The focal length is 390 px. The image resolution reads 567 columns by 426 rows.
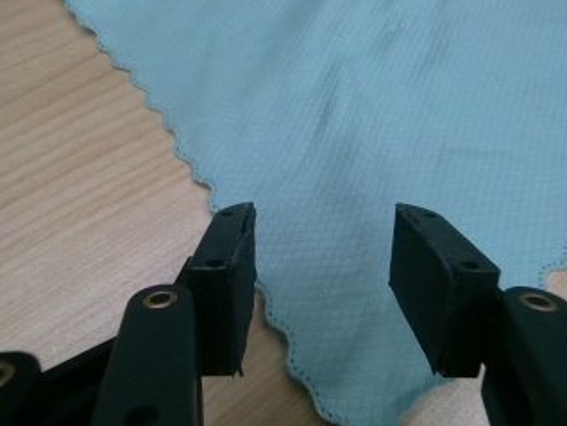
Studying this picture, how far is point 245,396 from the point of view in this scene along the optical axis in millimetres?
105

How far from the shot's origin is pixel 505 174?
0.139 metres

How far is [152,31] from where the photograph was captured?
0.173 metres

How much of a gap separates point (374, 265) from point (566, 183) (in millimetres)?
79

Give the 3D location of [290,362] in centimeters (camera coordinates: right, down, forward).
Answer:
(0.2, 4.2, 10.9)

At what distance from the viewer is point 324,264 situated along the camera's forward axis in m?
0.122

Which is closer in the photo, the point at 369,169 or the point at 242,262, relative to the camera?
the point at 242,262

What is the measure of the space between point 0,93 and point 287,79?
115 mm

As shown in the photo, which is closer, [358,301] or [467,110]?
[358,301]

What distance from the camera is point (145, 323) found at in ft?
0.205

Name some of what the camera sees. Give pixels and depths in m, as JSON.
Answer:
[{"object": "cloth", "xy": [408, 133], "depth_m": 0.147}, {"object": "desk", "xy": [15, 178], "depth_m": 0.137}]

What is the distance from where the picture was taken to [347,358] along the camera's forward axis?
0.109 m

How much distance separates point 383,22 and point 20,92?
0.518 feet

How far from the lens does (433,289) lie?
76 millimetres

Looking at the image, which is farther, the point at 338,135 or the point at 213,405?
the point at 338,135

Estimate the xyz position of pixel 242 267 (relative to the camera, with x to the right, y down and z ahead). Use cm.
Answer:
(-0.8, 1.1, 7.9)

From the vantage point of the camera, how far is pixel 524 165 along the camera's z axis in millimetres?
141
